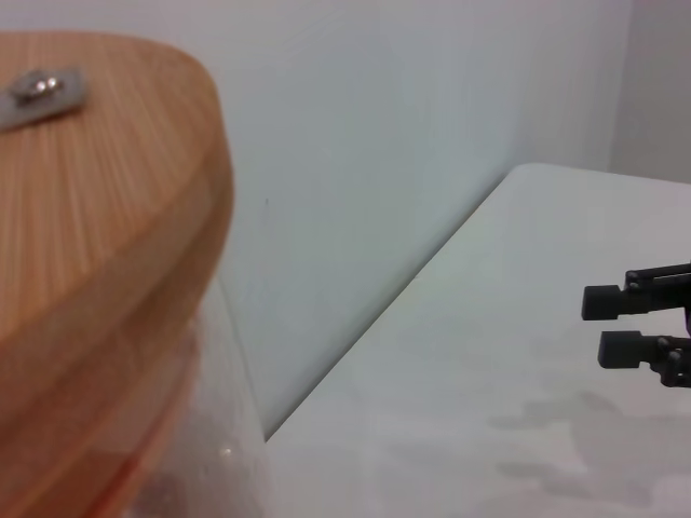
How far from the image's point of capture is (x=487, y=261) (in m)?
0.611

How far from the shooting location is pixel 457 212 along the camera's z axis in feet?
2.157

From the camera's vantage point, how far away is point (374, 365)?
0.500 m

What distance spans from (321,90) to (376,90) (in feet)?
0.225

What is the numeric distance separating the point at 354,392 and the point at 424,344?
75 mm

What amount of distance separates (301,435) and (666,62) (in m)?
0.879

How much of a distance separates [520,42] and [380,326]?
345 millimetres

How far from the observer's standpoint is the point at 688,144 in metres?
1.054

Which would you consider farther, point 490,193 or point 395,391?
point 490,193

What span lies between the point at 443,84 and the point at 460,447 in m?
0.300

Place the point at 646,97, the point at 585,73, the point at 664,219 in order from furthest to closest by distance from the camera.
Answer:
1. the point at 646,97
2. the point at 585,73
3. the point at 664,219

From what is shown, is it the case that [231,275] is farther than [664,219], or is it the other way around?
[664,219]

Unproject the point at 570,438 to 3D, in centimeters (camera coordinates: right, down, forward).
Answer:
(15.1, 11.5, 43.2)

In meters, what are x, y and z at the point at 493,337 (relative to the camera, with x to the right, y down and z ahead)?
(0.123, 0.059, 0.520)

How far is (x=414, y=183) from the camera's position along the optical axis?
0.562 m

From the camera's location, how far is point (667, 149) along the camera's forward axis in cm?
107.5

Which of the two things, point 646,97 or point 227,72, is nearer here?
point 227,72

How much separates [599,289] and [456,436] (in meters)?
0.135

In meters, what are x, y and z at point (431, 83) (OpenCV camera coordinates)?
(0.076, -0.146, 0.539)

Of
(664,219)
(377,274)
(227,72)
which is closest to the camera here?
(227,72)

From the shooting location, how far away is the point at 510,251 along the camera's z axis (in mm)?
623

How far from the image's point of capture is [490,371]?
0.487 metres

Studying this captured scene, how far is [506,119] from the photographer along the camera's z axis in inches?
27.57
